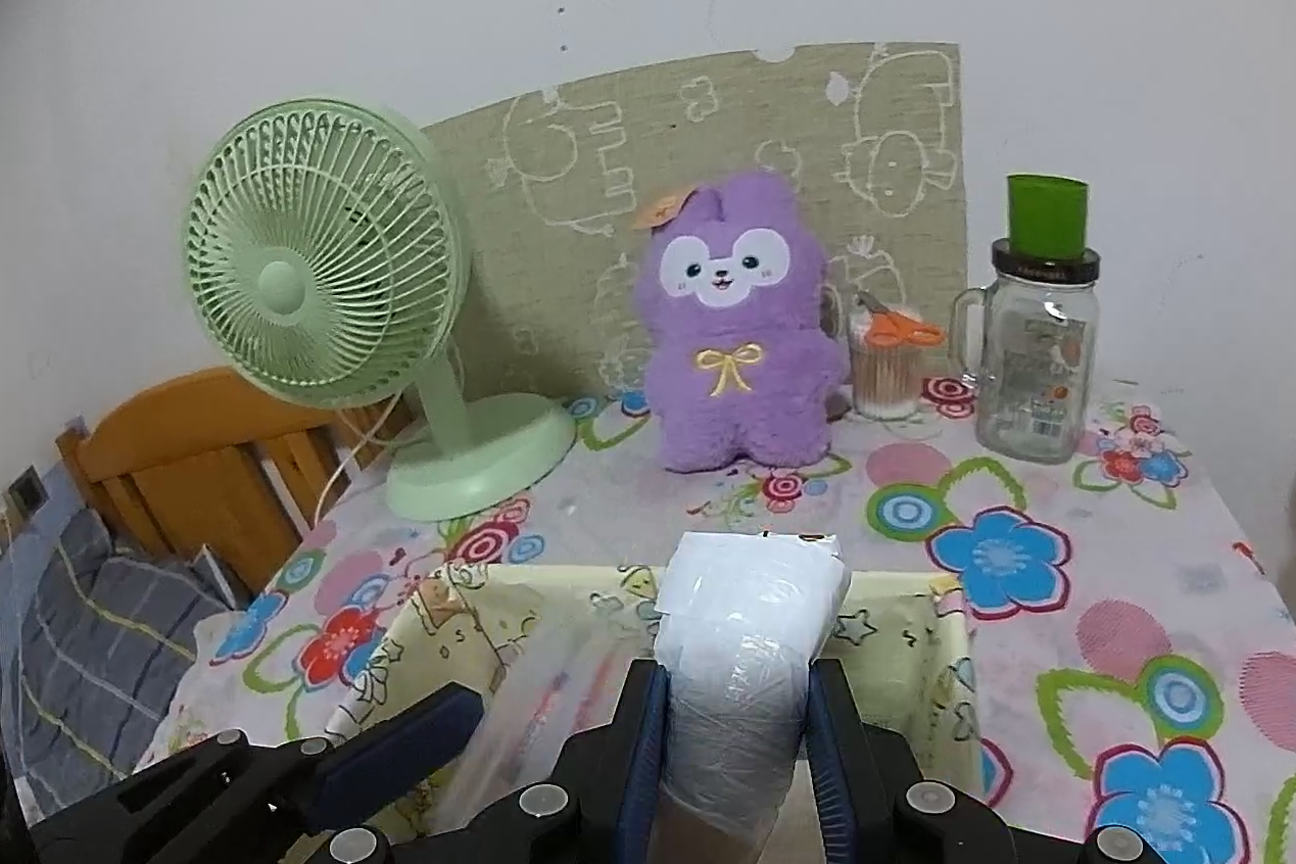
the purple plush at pixel x=740, y=372 width (real): 118 mm.
closest to lens, the green lid at pixel x=1047, y=205 or the purple plush at pixel x=740, y=372: The green lid.
the green desk fan at pixel x=327, y=247 distance from viewpoint: 278 mm.
est. distance the green lid at pixel x=1047, y=205 to the green desk fan at pixel x=327, y=247: 416 mm.
